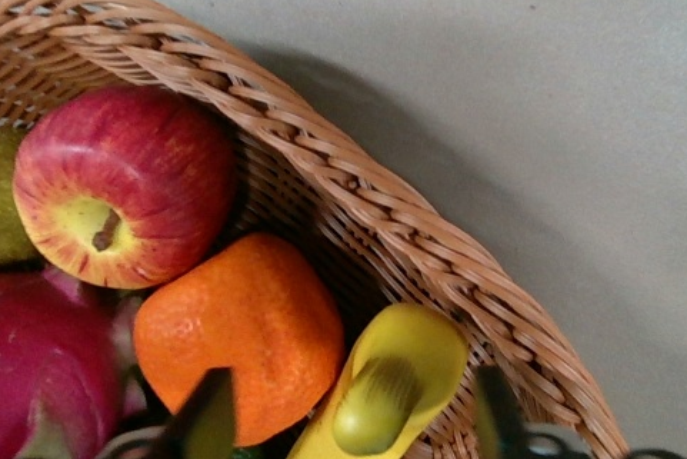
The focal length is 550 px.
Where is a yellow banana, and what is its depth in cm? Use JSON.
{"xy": [402, 375], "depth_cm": 14.3}
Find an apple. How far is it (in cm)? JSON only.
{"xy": [124, 179], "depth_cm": 17.9}
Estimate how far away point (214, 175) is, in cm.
20.0
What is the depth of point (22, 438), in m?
0.18
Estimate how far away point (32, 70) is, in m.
0.21
